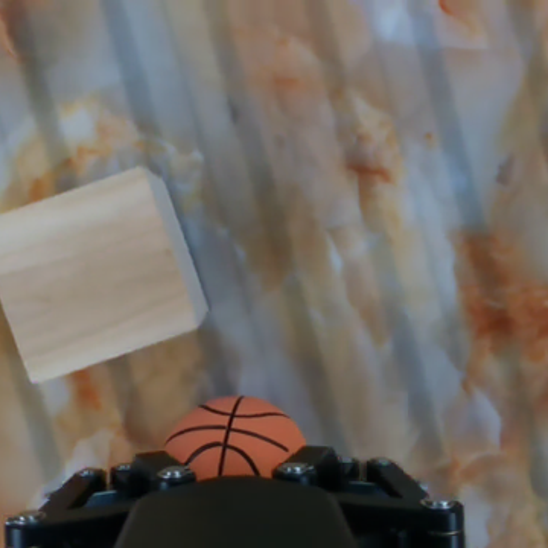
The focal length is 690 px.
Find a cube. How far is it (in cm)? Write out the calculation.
Position in the image: (86, 251)
Edge pixels: (65, 193), (121, 353)
Size in pixels = sqrt((121 - 65)^2 + (353 - 193)^2) = 170 px
Real size ≈ 5.8 cm
Depth = focal length * real size / size in pixels = 690 * 5.8 / 170 = 23.5 cm
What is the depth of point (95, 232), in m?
0.233
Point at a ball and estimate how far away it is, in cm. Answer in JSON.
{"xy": [238, 436], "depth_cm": 21.6}
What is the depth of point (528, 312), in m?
0.293
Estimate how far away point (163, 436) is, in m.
0.300
